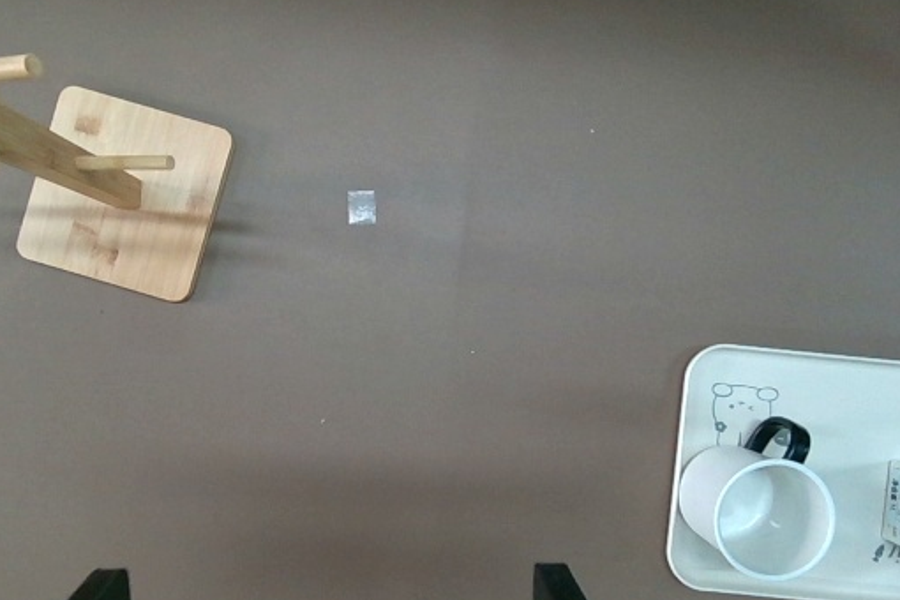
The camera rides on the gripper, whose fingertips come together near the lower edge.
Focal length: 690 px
> Sideways move to line up with the wooden peg at column 18, row 67, please.
0.139 metres to the left
> Would a 0.06 metres advance of the TCP along its approach vector fall short of the wooden peg at column 18, row 67? Return a boolean.
true
